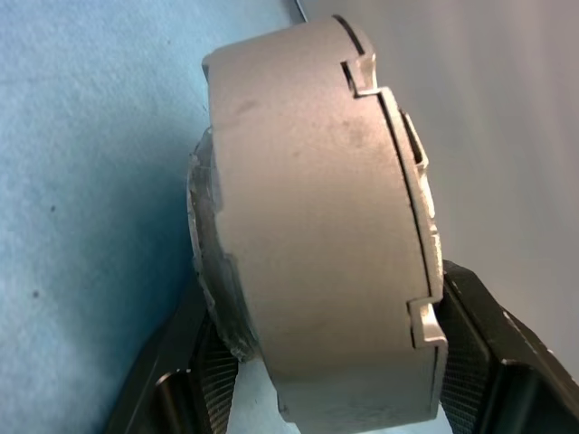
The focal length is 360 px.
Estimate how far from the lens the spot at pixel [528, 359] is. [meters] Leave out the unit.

0.060

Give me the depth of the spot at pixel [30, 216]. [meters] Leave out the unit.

0.068

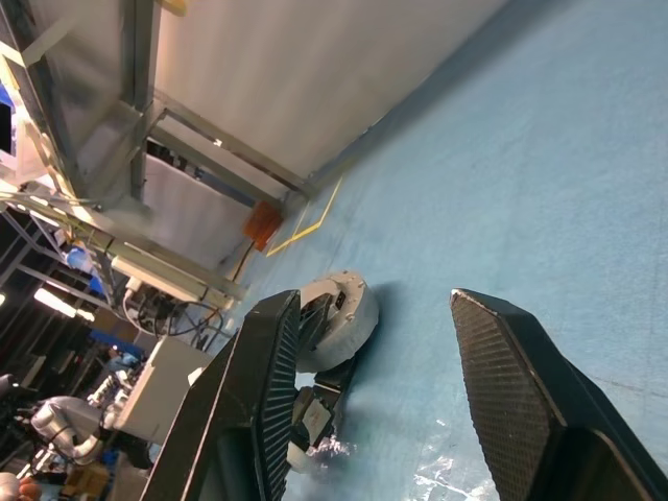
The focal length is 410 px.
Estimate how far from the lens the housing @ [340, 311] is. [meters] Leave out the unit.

0.335

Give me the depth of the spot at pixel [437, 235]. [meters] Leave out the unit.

0.357

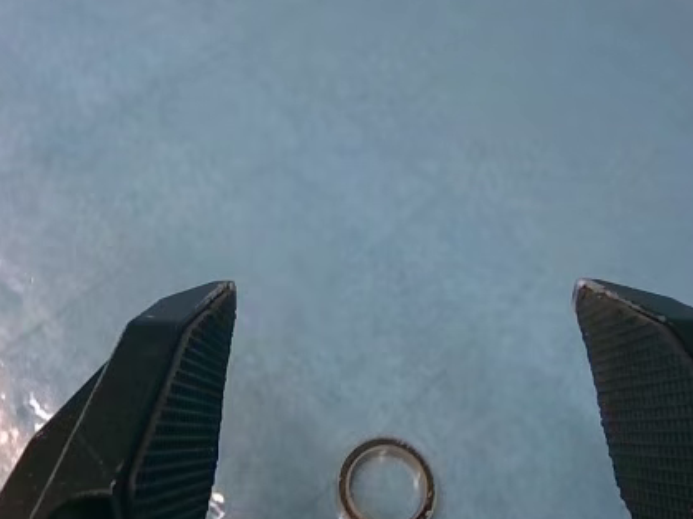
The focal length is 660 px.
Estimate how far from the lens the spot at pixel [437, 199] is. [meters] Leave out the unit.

0.200

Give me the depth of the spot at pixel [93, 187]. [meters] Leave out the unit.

0.190

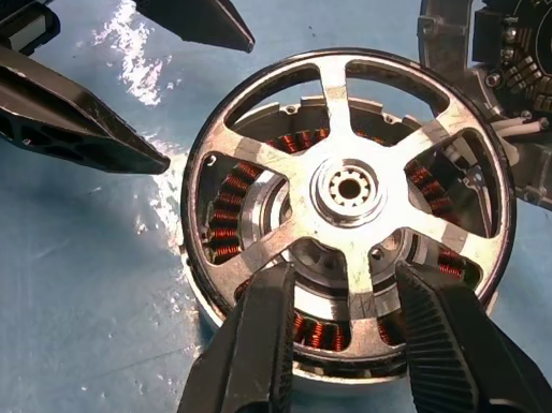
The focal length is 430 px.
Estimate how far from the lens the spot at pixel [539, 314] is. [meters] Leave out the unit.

0.153

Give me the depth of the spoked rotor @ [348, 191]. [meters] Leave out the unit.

0.103

